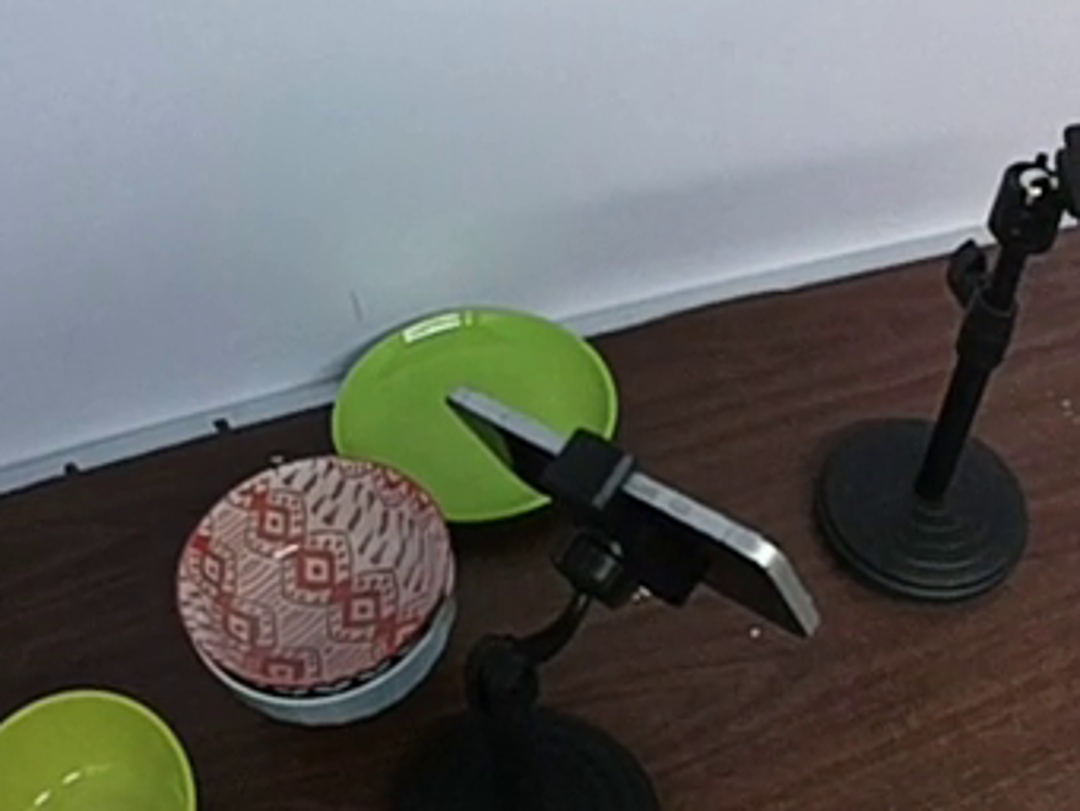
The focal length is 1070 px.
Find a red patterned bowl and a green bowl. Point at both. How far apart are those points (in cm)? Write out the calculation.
Red patterned bowl: at (315, 578), depth ≈ 47.9 cm
Green bowl: at (80, 809), depth ≈ 41.9 cm
Difference across the image ≈ 14.1 cm
Depth difference = 47.9 - 41.9 = 6.0 cm
Total distance = √(difference across the image² + depth difference²) = √(14.1² + 6.0²) = 15.3 cm
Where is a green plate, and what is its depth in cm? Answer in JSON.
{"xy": [416, 391], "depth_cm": 58.8}
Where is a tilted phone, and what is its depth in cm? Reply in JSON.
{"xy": [647, 517], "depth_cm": 33.4}
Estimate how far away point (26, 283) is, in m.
0.51
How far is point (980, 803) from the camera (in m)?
0.43
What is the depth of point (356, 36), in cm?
48.0
